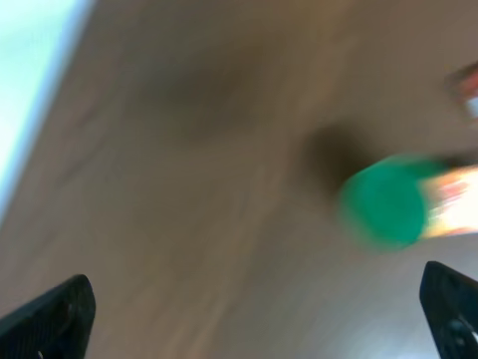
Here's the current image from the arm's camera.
What forward distance along the tool axis separates the fingertips from the green-lidded container at (386, 205)? I need it in mm. -> about 144 millimetres
sideways offset the green-lidded container at (386, 205) vs gripper
I need it in mm. -> 104 millimetres to the right
